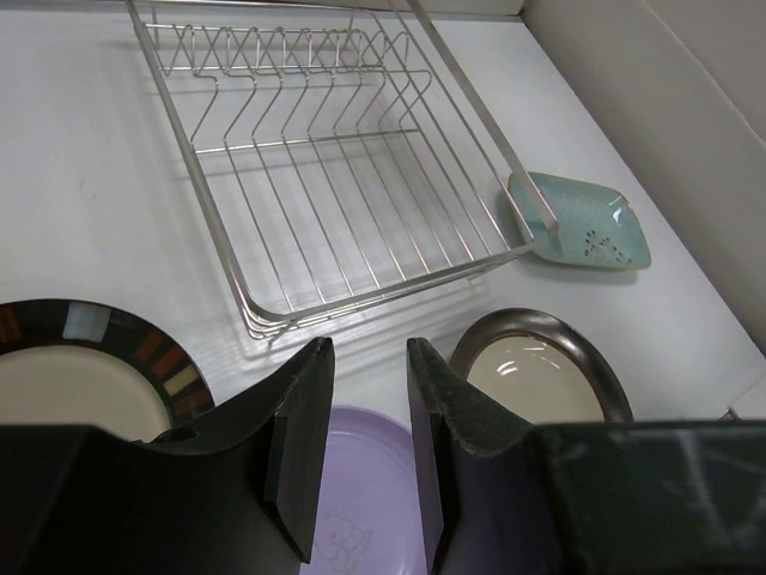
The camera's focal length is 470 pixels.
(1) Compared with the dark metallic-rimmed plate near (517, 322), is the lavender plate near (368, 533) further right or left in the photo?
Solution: left
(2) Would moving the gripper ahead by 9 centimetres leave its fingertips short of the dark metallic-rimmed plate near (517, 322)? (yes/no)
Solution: yes
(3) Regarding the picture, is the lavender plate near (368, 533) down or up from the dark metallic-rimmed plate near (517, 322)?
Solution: down
